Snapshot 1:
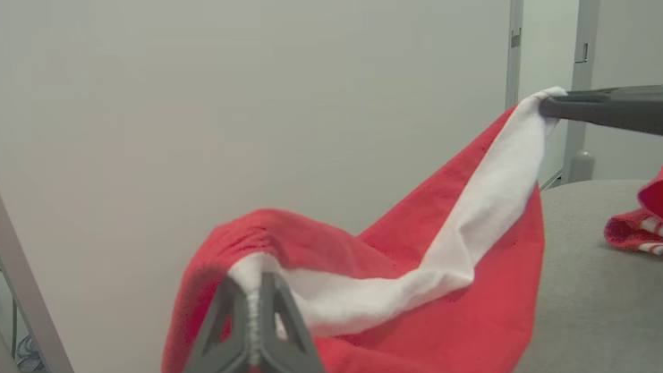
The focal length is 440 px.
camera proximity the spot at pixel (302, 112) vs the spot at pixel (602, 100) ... spot at pixel (602, 100)
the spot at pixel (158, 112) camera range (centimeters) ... 43
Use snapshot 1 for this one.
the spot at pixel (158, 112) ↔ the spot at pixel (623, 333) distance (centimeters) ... 41
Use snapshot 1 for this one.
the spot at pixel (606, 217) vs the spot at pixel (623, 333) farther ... spot at pixel (606, 217)
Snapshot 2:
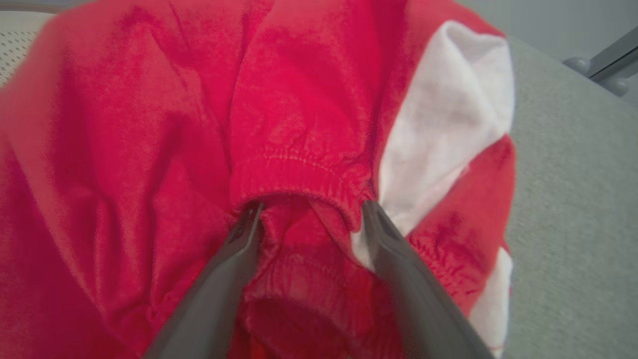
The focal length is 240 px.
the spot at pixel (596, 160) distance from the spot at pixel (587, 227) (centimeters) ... 5
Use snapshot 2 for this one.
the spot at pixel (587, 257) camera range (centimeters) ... 11
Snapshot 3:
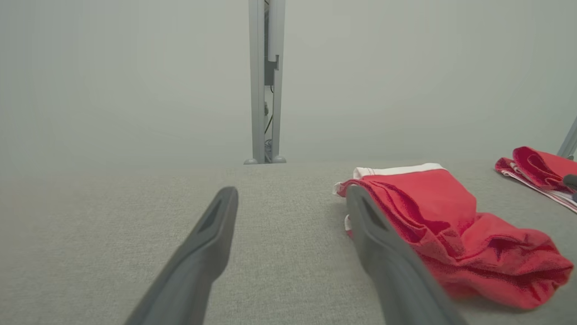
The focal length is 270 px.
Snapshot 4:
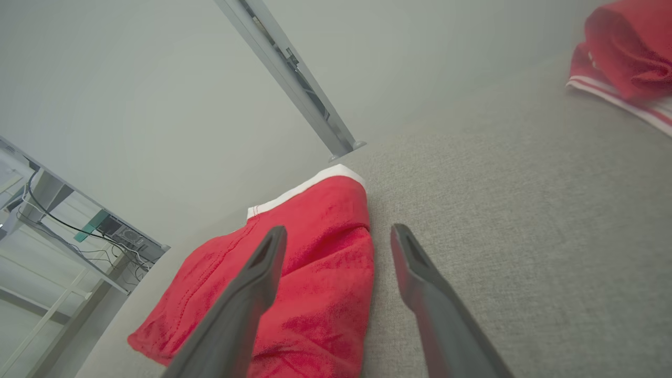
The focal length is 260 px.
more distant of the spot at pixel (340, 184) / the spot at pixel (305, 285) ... spot at pixel (340, 184)
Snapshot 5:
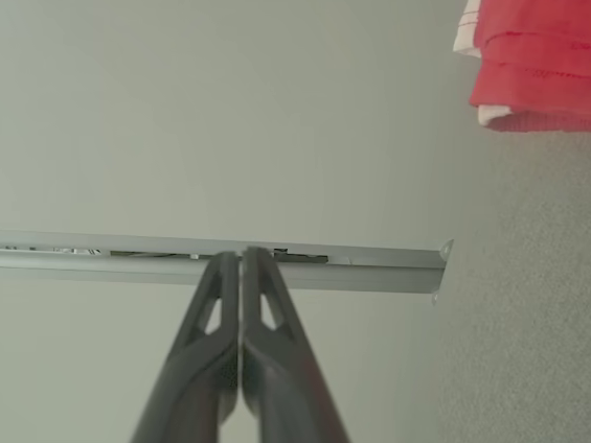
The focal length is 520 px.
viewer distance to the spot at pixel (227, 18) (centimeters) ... 61
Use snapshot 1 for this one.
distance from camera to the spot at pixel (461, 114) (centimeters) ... 91
